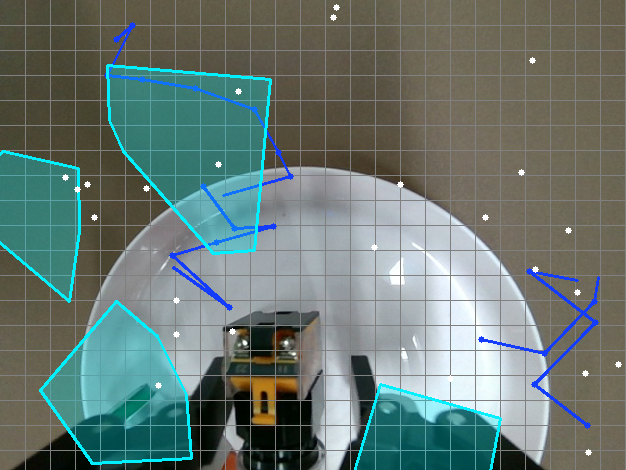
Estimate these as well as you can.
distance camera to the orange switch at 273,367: 13.0cm
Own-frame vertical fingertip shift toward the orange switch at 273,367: Up
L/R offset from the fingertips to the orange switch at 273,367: Left by 0.4cm
